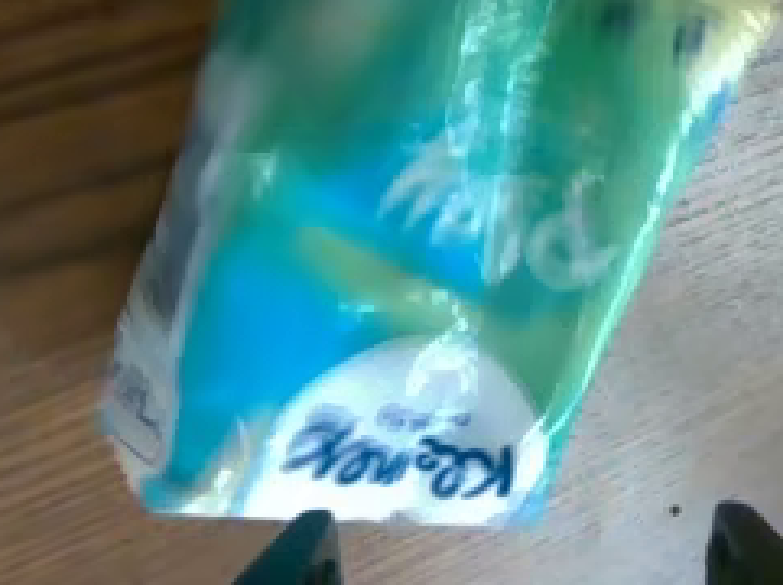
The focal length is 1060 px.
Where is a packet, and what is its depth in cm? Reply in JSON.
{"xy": [482, 43], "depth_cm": 8.9}
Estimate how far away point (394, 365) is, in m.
0.098
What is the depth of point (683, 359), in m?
0.185
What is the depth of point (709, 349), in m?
0.188
